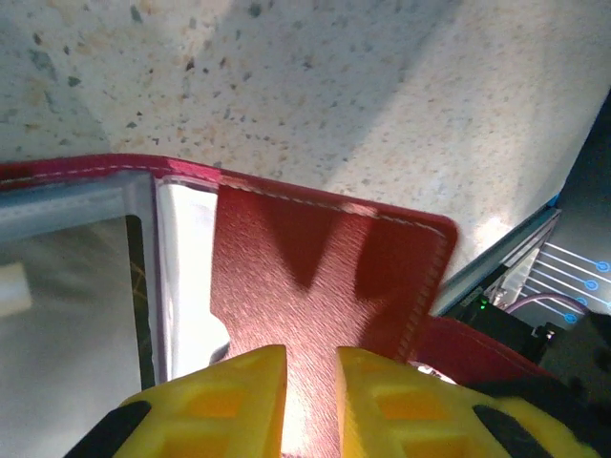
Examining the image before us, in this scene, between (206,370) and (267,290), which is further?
(267,290)

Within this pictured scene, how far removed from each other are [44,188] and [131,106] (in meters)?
0.026

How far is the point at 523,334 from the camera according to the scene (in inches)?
14.49

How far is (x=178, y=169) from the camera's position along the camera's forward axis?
0.291 ft

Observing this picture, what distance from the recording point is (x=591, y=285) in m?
0.589

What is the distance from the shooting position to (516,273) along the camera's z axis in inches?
22.23

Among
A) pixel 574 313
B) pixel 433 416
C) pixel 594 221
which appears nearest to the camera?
pixel 433 416

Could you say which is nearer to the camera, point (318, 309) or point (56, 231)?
point (56, 231)

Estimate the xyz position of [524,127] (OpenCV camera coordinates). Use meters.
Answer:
(0.172, -0.080, 0.290)

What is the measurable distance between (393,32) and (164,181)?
0.101 meters

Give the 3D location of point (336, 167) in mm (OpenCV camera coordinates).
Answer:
(12, -24, 147)

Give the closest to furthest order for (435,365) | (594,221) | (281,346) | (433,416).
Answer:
(433,416) → (281,346) → (435,365) → (594,221)

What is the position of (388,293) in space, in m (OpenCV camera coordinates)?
(0.020, 0.015, 0.088)

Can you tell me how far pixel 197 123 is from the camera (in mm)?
98

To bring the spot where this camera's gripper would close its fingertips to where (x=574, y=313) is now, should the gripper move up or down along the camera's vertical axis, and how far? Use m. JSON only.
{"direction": "down", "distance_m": 0.106}

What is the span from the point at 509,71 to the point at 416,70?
0.105m

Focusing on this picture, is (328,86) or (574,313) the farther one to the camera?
(574,313)

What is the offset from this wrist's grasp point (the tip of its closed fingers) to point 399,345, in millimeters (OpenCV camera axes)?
(22, -5, 0)

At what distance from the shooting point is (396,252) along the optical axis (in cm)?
8.4

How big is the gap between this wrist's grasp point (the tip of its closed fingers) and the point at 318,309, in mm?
14

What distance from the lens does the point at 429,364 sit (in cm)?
11.7

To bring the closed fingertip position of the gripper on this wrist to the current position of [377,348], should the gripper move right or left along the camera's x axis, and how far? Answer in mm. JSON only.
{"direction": "right", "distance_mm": 17}

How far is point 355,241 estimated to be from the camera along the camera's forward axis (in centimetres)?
8.4

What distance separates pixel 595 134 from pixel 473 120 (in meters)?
0.446

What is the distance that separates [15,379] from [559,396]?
13.2 cm

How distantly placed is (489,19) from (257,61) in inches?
5.53

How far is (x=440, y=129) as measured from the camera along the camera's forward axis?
19.4cm
